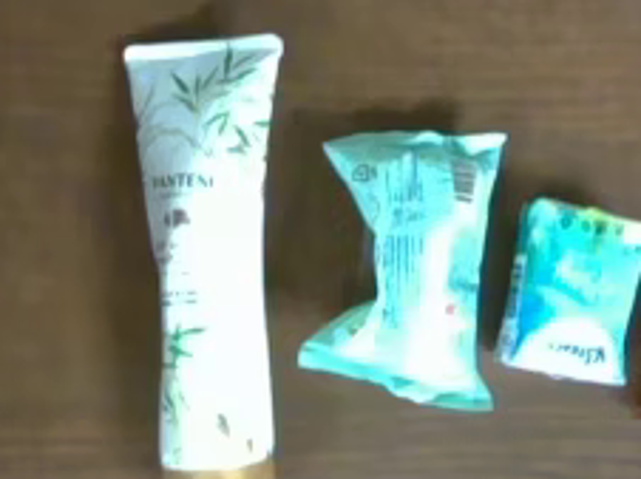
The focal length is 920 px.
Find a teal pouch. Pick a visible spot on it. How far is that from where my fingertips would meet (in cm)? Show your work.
Where the fingertips would meet: pixel (232, 440), depth ≈ 9.5 cm
Teal pouch: pixel (418, 174), depth ≈ 40.0 cm
Ahead = object depth - fingertip depth = 40.0 - 9.5 = 30.5 cm
Right of the fingertips ≈ 7.8 cm
Down from the fingertips ≈ -0.8 cm
Straight-line distance = √(ahead² + right² + down²) = √(30.5² + 7.8² + (-0.8)²) = 31.5 cm
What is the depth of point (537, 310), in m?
0.402
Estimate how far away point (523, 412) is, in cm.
42.7
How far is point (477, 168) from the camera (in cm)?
40.7
